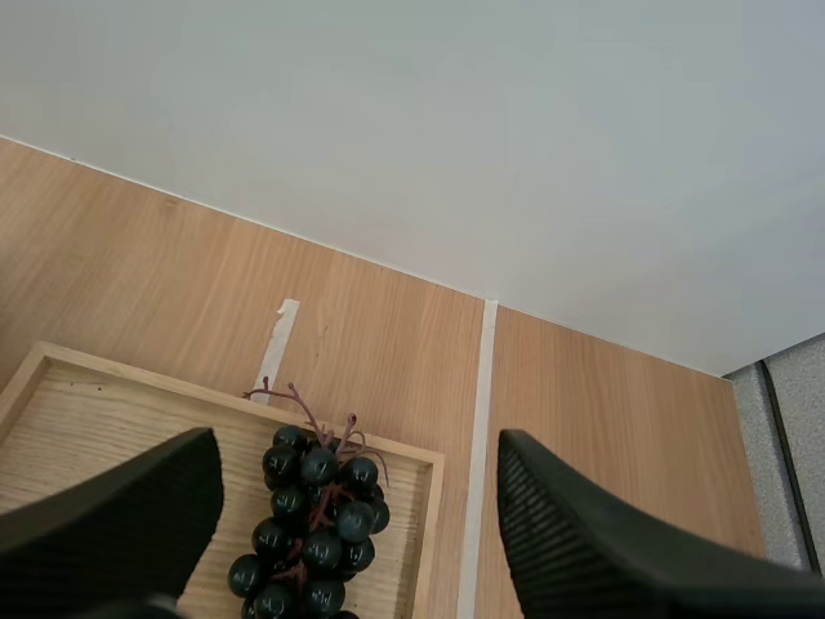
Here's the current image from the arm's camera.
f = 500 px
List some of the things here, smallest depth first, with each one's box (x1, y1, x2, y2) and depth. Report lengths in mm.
1. black grape bunch: [228, 378, 391, 619], 288 mm
2. wooden tray: [0, 343, 443, 619], 289 mm

